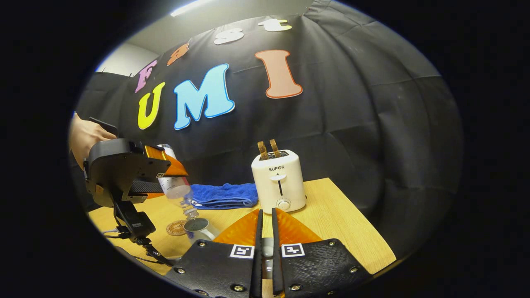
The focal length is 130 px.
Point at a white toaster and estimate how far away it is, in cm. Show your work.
Position in the image: (276, 171)
Edge pixels: (256, 186), (302, 177)
Span in the image = √((302 - 256)² + (186 - 177)²) = 47 px
True span ≈ 11.5 cm
Depth = focal length × true span / span in the image = 130 × 11.5 / 47 = 31.8 cm
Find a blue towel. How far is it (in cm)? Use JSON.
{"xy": [227, 197], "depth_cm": 41.2}
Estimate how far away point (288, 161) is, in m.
0.292
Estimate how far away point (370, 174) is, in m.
0.424
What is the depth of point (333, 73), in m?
0.428
